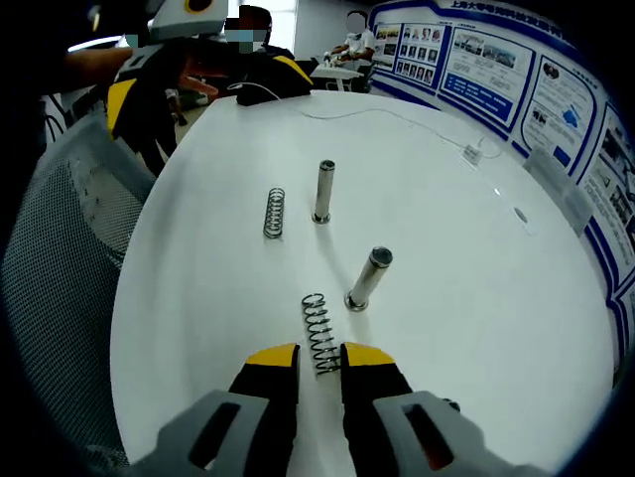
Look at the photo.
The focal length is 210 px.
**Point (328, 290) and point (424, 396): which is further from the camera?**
point (328, 290)

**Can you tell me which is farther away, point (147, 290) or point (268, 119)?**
point (268, 119)

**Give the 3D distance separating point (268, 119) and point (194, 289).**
~365 mm

